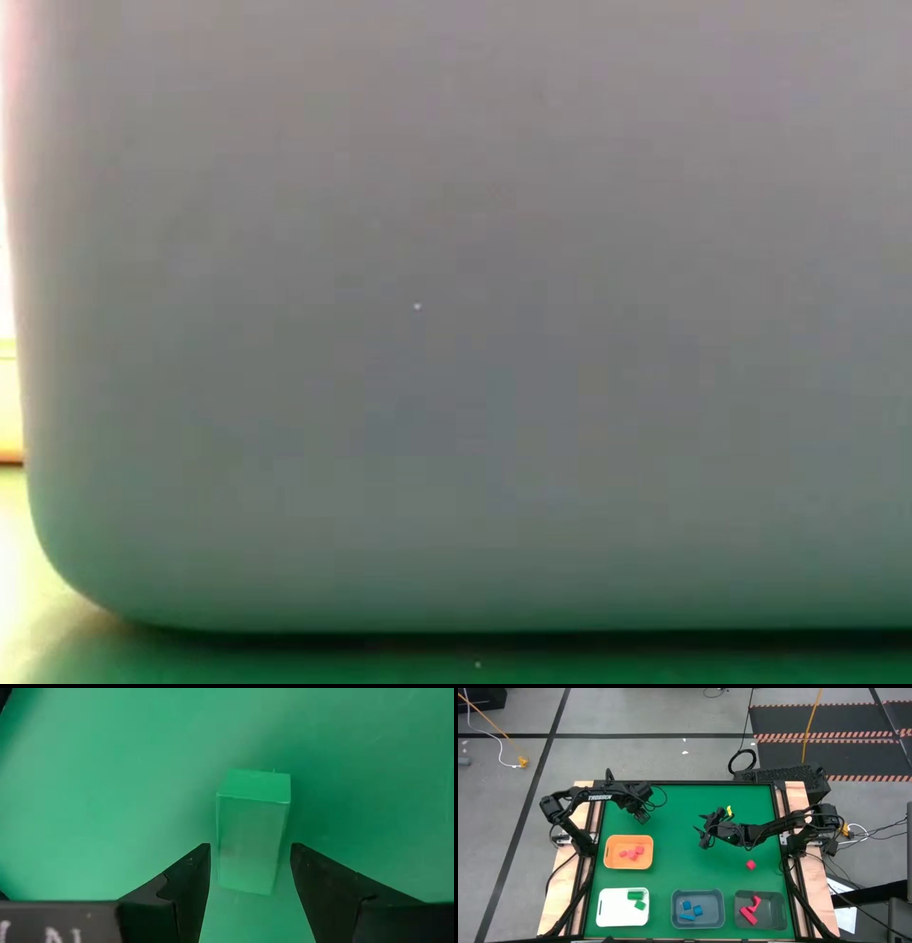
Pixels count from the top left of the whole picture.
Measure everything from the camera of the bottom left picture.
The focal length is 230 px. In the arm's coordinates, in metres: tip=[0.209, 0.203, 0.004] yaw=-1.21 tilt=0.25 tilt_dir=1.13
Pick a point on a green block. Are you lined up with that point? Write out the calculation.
Green block: pixel (252, 830)
Spot straight below the gripper: (250, 857)
Offset right in the image: about 0.002 m
Offset up in the image: about 0.015 m
Image right, in the arm's axes = (cos(yaw), sin(yaw)) = (cos(-1.21), sin(-1.21)) = (0.353, -0.936)
Image up, in the arm's axes = (-sin(yaw), cos(yaw)) = (0.936, 0.353)
Move = offset right * image right + offset up * image up = 0.002 * (0.353, -0.936) + 0.015 * (0.936, 0.353) = (0.015, 0.003) m
New position = tip + move = (0.209, 0.203) + (0.015, 0.003) = (0.224, 0.206) m
Distance to move = sqrt(0.015^2 + 0.003^2) = 0.015 m
Lined up (within 0.02 m)? 0.015 < 0.02, so yes
